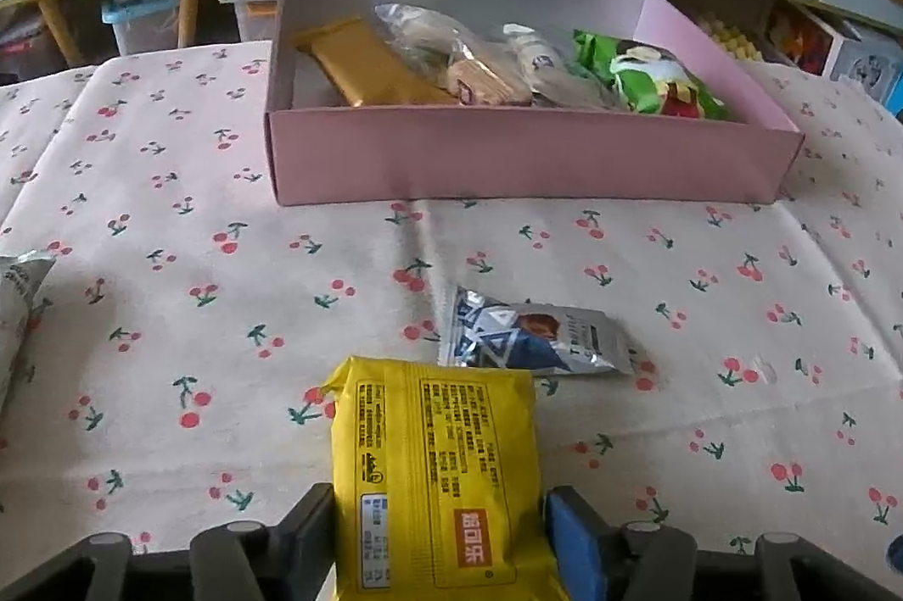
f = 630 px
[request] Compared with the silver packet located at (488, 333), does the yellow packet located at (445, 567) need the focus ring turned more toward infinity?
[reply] no
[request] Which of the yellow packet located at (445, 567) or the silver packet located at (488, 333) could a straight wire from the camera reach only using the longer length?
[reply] the silver packet
